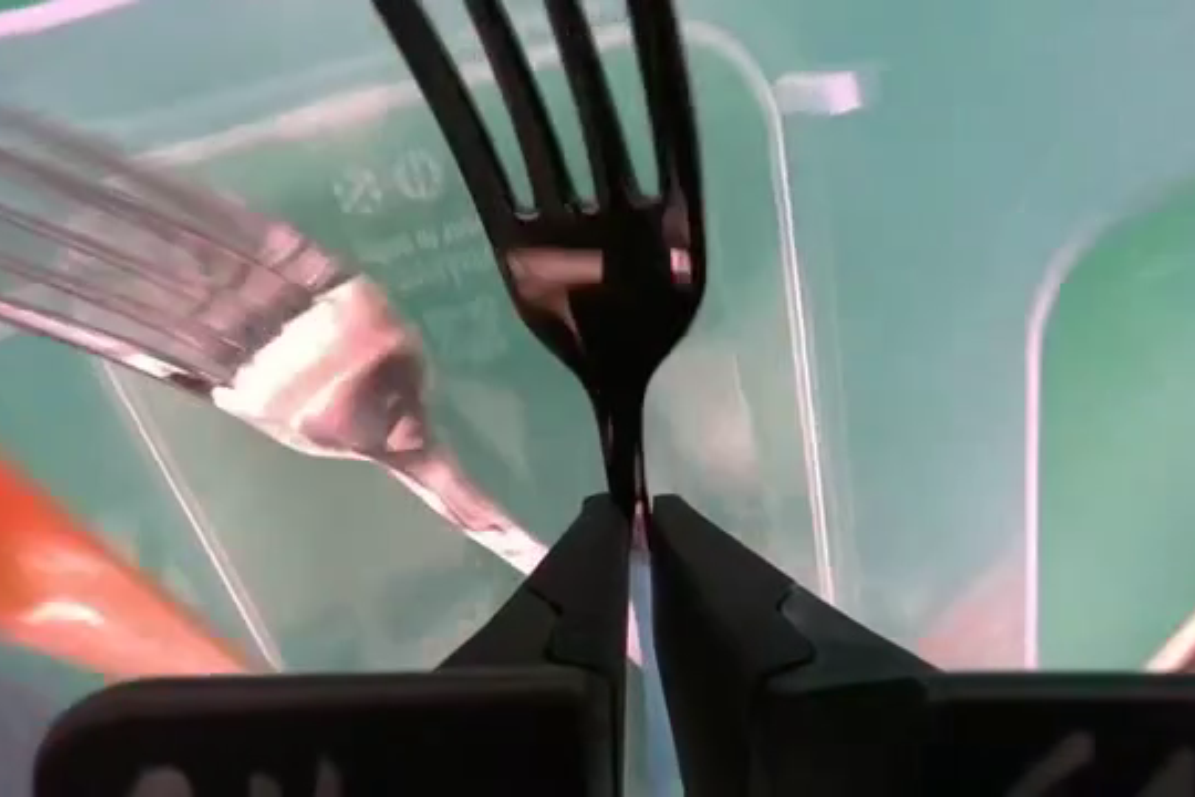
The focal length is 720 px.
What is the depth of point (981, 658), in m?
0.18
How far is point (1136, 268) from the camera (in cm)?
16.7
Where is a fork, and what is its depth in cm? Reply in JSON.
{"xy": [105, 253], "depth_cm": 13.8}
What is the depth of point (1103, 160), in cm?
16.1
